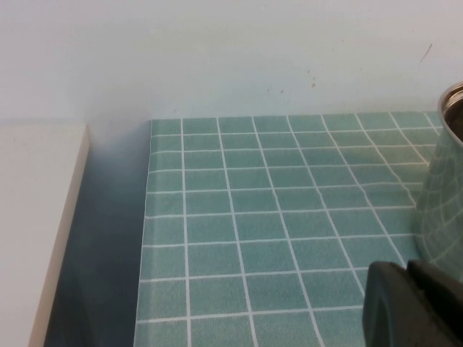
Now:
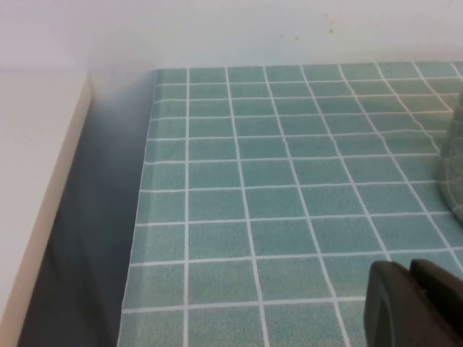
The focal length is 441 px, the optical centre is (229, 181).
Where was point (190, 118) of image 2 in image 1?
[186, 170]
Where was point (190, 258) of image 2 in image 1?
[191, 314]
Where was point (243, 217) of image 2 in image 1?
[239, 271]
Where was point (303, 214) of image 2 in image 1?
[294, 268]
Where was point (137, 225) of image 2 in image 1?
[141, 281]
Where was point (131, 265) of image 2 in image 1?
[137, 322]
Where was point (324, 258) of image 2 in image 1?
[315, 312]
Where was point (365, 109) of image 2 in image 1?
[346, 161]
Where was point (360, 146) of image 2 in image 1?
[343, 199]
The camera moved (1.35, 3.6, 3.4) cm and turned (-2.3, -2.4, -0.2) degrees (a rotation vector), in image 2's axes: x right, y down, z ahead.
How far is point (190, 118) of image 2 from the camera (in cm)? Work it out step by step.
Same point in image 1: (186, 170)
Lens distortion: small
Without the rotation = (186, 170) rotated by (2.3, 2.4, 0.2) degrees = (205, 152)
Parallax in y = 152 - 118 = 34 px
Pixels from centre = 152 - 181 = -29 px
Depth = (focal length * move down - pixels from centre * move ahead) / parallax = (441 * 3.6 - (-29) * 3.4) / 34 = (1587.6 - (-98.6)) / 34 = 1686.2 / 34 = 49.6 cm
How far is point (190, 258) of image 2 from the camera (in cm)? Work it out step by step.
Same point in image 1: (191, 314)
Lens distortion: small
Without the rotation = (191, 314) rotated by (2.3, 2.4, 0.2) degrees = (209, 294)
Parallax in y = 294 - 258 = 36 px
Pixels from centre = 294 - 181 = 113 px
Depth = (focal length * move down - pixels from centre * move ahead) / parallax = (441 * 3.6 - 113 * 3.4) / 36 = (1587.6 - 384.2) / 36 = 1203.4 / 36 = 33.4 cm
